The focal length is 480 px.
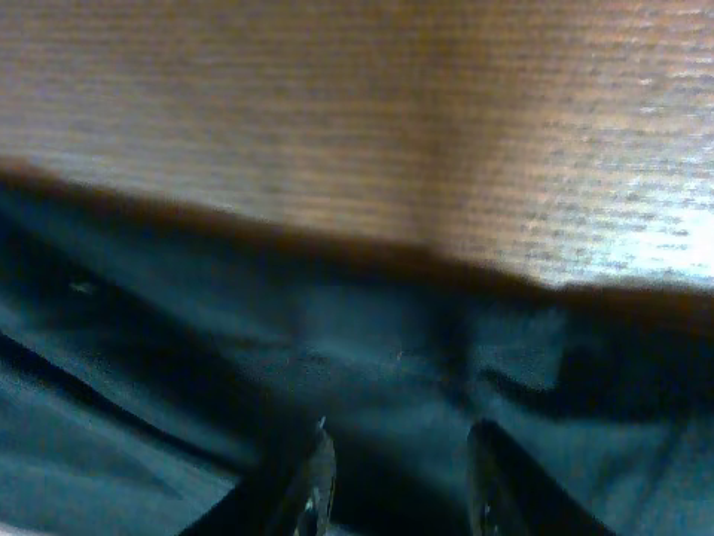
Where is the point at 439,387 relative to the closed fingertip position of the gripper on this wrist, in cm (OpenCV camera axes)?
(1.1, -0.8, 1.2)

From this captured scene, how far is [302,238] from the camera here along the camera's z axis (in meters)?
0.105

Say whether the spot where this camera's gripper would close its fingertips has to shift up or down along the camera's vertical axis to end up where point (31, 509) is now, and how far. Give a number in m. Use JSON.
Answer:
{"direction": "down", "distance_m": 0.059}

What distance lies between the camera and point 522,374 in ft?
0.324

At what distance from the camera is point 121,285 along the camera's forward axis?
0.396ft

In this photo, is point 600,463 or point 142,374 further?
point 142,374

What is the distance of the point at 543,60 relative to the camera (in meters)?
0.075

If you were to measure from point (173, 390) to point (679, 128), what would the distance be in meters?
0.122

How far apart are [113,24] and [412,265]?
73mm

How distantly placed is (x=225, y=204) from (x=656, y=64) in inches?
3.32

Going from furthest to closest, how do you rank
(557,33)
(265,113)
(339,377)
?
(339,377)
(265,113)
(557,33)

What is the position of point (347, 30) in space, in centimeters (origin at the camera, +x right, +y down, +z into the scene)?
(-0.1, -4.0, 8.2)

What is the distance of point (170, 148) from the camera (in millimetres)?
103

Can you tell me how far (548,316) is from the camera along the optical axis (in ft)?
0.307

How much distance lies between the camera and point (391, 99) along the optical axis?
3.36 inches

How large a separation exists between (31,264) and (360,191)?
0.085 metres

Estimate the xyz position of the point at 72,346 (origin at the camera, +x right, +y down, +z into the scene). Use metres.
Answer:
(-0.069, 0.019, 0.123)

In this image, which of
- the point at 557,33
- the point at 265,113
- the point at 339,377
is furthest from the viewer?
the point at 339,377

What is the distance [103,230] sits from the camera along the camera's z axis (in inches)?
4.53

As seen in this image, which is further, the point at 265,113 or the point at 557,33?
the point at 265,113

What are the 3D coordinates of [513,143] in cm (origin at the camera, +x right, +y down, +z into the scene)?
(2.8, -2.2, 8.3)

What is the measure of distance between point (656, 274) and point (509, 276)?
0.089 feet

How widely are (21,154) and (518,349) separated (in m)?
0.118

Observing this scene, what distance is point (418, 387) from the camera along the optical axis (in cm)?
10.8

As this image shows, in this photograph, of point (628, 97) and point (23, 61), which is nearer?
point (628, 97)

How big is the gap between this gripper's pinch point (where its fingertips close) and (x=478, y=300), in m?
0.033

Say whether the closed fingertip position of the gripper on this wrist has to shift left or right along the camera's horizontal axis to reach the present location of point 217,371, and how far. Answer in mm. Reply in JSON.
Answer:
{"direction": "left", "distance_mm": 43}
